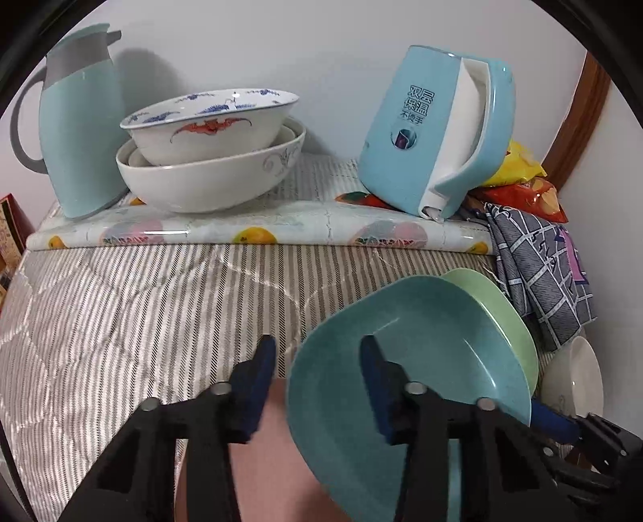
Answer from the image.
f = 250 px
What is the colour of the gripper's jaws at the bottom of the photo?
The gripper's jaws are black.
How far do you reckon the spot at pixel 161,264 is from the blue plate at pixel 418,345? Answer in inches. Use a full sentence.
The distance of the spot at pixel 161,264 from the blue plate at pixel 418,345 is about 8.4in.
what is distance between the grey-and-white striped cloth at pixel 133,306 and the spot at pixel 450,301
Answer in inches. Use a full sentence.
distance from the grey-and-white striped cloth at pixel 133,306 to the spot at pixel 450,301 is roughly 9.5in
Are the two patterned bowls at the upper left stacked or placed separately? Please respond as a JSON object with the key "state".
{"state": "stacked"}
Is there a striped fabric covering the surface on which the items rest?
Yes, a striped fabric covers the surface.
